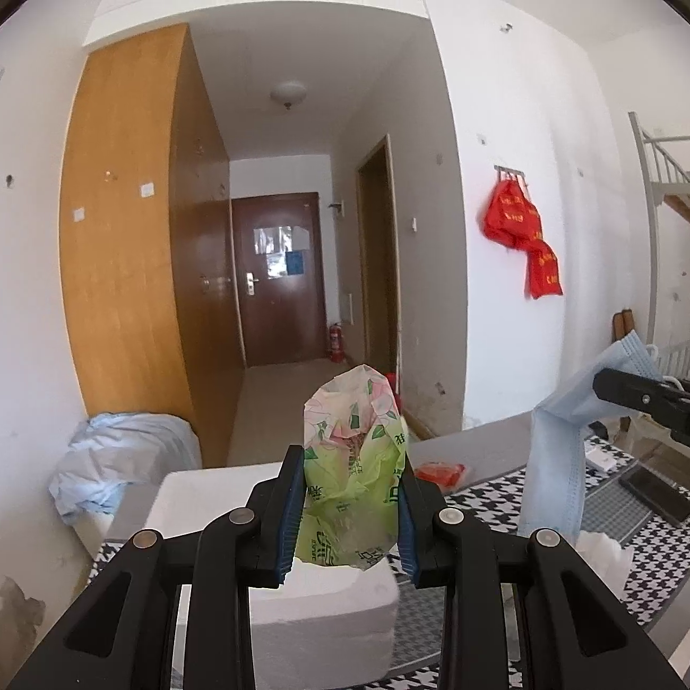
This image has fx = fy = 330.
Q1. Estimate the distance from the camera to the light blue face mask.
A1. 158 mm

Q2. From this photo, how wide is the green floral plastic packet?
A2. 34 mm

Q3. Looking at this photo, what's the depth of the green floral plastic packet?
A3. 116 mm

